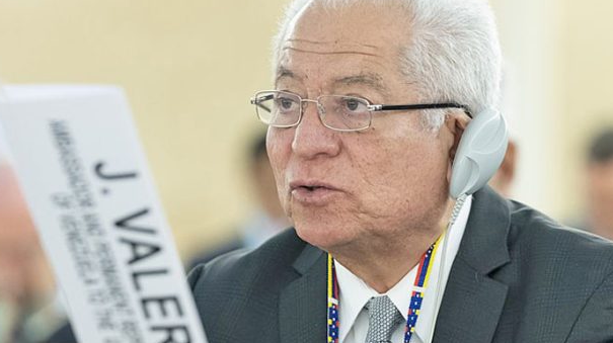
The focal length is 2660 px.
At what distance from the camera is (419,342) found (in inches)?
185

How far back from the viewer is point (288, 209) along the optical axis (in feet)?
15.3

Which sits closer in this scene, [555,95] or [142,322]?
[142,322]

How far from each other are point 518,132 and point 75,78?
644 cm

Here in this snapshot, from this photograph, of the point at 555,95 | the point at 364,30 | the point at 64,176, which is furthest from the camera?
the point at 555,95

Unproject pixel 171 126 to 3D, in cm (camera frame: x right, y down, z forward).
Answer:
(-86, -28, 1693)

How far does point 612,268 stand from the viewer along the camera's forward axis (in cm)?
455

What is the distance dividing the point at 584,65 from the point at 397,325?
11.8 metres

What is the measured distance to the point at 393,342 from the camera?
186 inches

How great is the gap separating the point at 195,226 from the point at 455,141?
11.9m

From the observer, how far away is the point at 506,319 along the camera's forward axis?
4.61 metres

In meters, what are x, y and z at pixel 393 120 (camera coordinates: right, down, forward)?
(0.15, -0.09, 4.58)

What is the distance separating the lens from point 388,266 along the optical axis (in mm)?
4789

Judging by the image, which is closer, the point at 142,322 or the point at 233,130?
the point at 142,322

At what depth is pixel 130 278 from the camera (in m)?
3.19

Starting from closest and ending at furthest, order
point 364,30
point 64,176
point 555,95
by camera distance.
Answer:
point 64,176 < point 364,30 < point 555,95

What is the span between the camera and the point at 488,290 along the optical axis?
4655 millimetres

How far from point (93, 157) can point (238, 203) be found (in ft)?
45.1

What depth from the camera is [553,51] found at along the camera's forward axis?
1638cm

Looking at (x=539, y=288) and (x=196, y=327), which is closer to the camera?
(x=196, y=327)

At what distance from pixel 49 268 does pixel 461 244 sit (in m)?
5.94

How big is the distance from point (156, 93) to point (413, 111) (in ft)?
40.5

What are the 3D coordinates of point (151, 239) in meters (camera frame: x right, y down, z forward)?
(-0.18, 0.08, 3.15)
